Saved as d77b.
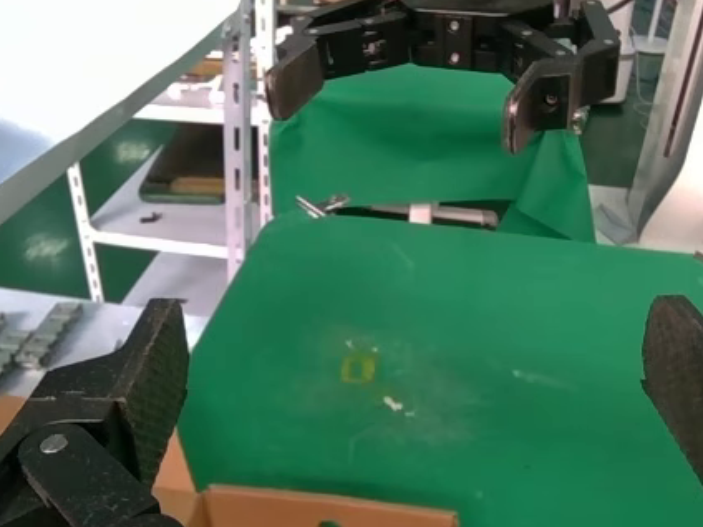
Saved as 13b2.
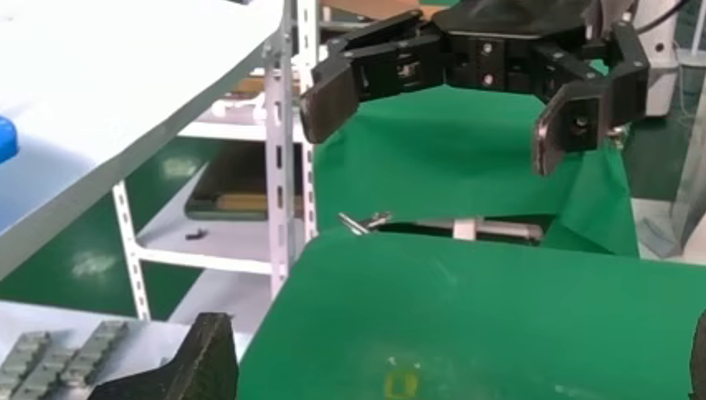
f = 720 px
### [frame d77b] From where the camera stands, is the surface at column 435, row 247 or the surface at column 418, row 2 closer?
the surface at column 418, row 2

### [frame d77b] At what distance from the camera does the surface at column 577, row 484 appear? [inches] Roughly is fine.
approximately 23 in

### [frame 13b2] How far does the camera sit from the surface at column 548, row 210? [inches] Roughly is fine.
approximately 54 in

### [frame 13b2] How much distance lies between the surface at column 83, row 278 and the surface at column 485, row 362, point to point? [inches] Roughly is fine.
approximately 73 in

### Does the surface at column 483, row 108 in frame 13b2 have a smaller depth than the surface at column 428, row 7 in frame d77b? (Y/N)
N

